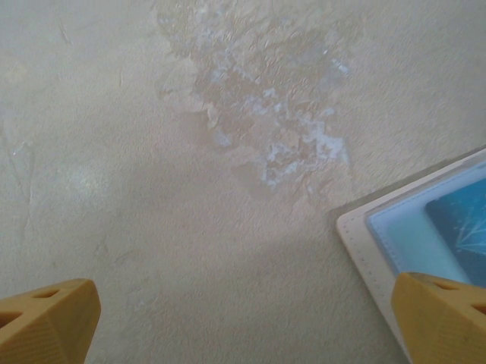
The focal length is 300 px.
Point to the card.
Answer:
(463,227)

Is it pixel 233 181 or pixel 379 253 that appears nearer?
pixel 379 253

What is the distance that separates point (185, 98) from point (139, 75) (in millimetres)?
36

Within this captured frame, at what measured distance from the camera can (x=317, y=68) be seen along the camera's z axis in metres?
0.152

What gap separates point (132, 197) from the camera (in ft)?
0.509

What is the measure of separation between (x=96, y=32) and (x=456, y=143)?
0.217 meters

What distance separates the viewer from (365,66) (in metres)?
0.147

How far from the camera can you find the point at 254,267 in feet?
0.433

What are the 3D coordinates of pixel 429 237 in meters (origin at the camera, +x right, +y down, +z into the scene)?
(0.076, 0.023, 0.118)

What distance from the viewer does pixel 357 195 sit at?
0.131m

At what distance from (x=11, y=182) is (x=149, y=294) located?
0.114 meters

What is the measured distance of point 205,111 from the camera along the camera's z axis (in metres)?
0.159

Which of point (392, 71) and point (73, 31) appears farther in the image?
point (73, 31)

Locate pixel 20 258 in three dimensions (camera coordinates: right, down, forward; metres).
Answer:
(-0.120, 0.043, 0.160)

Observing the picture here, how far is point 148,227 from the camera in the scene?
0.148m

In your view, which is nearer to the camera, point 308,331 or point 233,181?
point 308,331

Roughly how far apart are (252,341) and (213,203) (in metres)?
0.063

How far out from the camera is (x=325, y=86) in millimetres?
148
